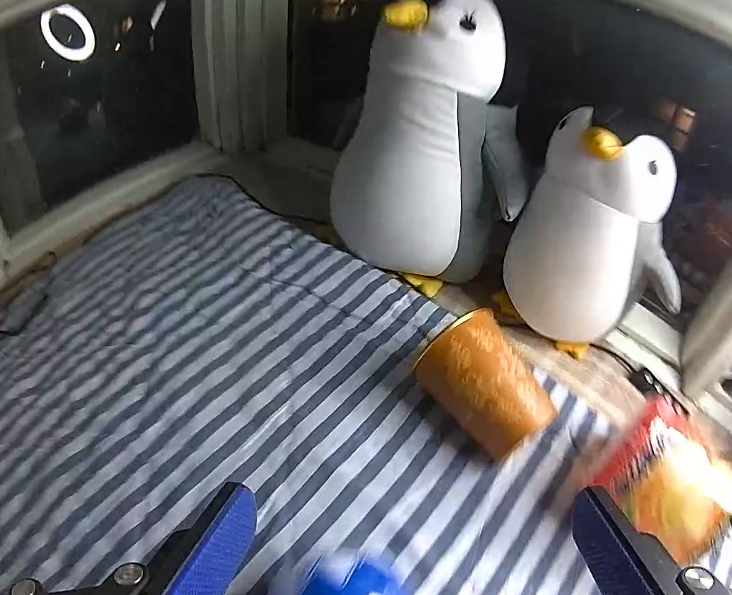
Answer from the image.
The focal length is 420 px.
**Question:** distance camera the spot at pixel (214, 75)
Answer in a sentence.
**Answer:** The spot at pixel (214, 75) is at a depth of 58.7 cm.

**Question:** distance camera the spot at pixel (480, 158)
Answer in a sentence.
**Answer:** The spot at pixel (480, 158) is at a depth of 34.1 cm.

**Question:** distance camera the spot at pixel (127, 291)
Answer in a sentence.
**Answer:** The spot at pixel (127, 291) is at a depth of 39.7 cm.

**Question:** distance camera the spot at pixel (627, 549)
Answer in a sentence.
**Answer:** The spot at pixel (627, 549) is at a depth of 6.6 cm.

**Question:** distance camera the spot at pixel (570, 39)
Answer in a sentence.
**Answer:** The spot at pixel (570, 39) is at a depth of 31.3 cm.

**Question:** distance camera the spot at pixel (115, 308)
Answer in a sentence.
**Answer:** The spot at pixel (115, 308) is at a depth of 37.9 cm.

